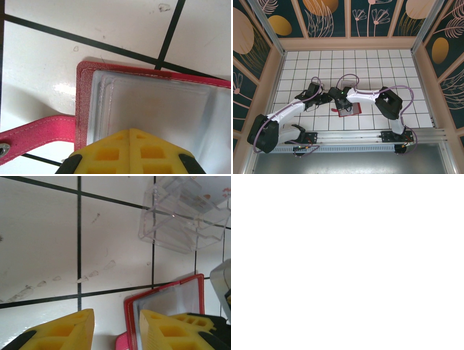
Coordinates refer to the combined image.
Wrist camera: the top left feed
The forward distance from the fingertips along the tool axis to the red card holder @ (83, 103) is 1.8 cm.
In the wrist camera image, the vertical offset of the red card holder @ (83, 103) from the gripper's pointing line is 1.2 cm up.
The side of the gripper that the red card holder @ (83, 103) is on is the left.
